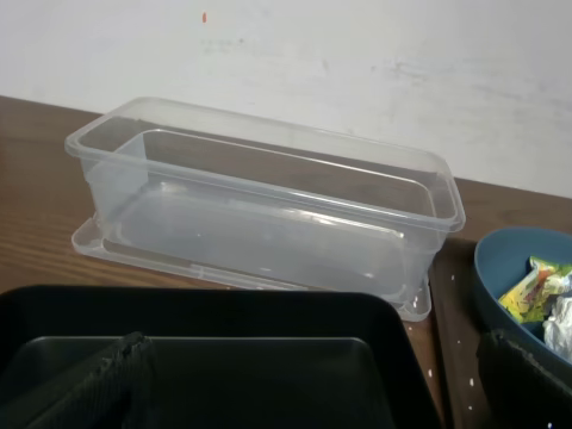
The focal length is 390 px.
[request] How far apart are the wrapper near column 536, row 290 and the spot at column 272, row 281 in real space, point to point?
[reply] ~24.1 centimetres
[request] Does the wrapper near column 536, row 290 or the spot at column 248, row 386 sit farther from the camera?
[reply] The wrapper near column 536, row 290
[request] From this vantage point, how far off is the black tray near column 194, row 356?
[reply] ~27.7 centimetres
[request] Camera-to-spot at column 135, row 24 range?
[reply] ~55.5 centimetres
[request] what depth is the spot at column 570, row 290 at
[reply] ~32.4 centimetres
[request] Distance between the spot at column 248, row 386 and the black tray near column 194, row 356 please
[reply] ~4.4 centimetres
[request] Ranking the spot at column 272, row 281 and the spot at column 249, row 41 by distance from the camera, which comes out farther?
[reply] The spot at column 249, row 41
[request] In this image, is the spot at column 55, row 268 over 60 centimetres away from the camera? Answer yes or no.
[reply] No
